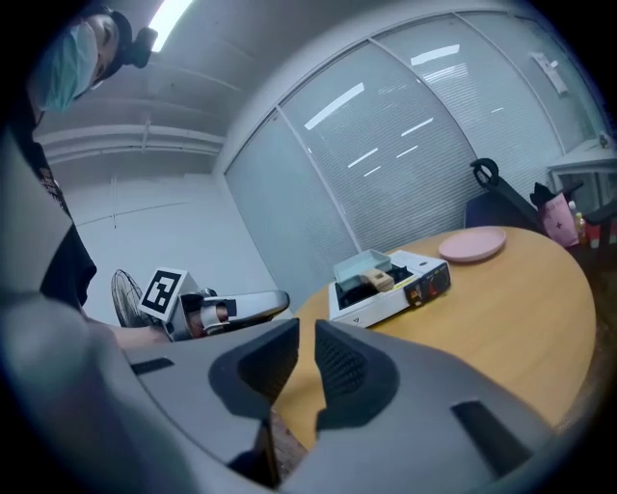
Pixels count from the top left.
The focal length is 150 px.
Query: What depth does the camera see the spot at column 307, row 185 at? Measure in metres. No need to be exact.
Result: 1.2m
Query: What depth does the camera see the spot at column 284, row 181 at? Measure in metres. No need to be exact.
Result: 1.3m
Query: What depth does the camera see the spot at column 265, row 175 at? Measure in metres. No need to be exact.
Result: 1.4m
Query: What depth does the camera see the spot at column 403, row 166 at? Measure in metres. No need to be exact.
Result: 0.8m
